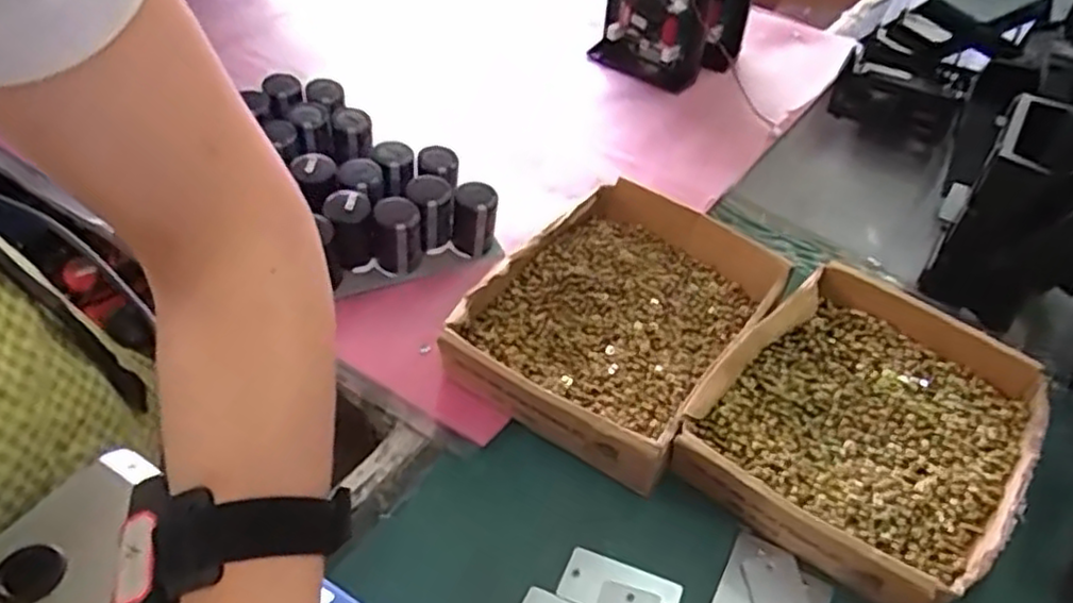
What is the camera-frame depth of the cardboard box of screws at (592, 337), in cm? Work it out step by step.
Edges: (683, 205), (534, 433)
Real size across the line of sight ≈ 20.2 cm
Size in pixels = sqrt((683 - 534)^2 + (433 - 205)^2) = 272 px
Focal length ≈ 730 px
Depth = focal length * real size / size in pixels = 730 * 20.2 / 272 = 54.2 cm
